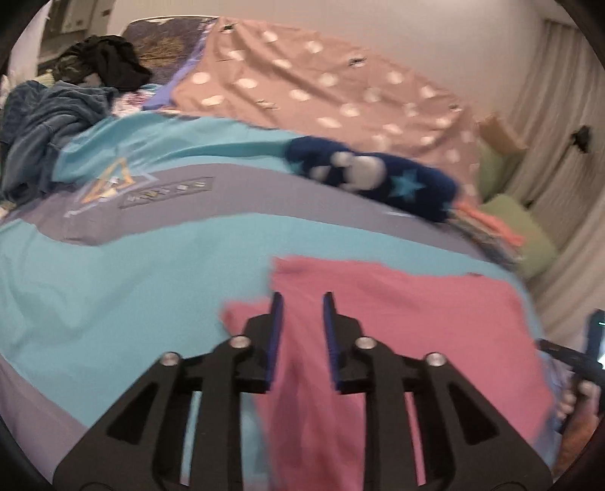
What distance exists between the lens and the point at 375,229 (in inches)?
11.85

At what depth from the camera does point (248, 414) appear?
11.6cm

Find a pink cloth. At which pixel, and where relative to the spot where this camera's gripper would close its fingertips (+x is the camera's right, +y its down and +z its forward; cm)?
[397,314], offset (8.9, 3.5, 6.7)

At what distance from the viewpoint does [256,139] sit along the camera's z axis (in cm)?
48.3

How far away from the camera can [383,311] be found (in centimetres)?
19.5

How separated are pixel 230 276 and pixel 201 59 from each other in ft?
3.14

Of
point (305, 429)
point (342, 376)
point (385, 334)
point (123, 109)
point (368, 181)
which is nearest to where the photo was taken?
point (342, 376)

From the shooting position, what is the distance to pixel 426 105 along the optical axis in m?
0.89

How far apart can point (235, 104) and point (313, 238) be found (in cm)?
60.8

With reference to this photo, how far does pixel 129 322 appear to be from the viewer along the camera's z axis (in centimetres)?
16.5

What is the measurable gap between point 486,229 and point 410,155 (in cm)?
54.4

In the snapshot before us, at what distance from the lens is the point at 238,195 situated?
0.971 ft

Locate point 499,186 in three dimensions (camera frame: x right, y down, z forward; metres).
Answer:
(1.364, -0.373, 1.150)

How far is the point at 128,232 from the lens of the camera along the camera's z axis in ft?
0.84

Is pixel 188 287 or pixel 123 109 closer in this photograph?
pixel 188 287

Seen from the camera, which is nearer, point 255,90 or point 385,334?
point 385,334

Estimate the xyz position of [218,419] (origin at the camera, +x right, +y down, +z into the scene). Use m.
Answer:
(-0.021, 0.046, 0.043)

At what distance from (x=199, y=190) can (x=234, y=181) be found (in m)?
0.05

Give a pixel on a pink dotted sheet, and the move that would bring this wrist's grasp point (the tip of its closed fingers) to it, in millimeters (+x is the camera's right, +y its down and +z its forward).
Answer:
(321, 94), offset (75, -594, 642)
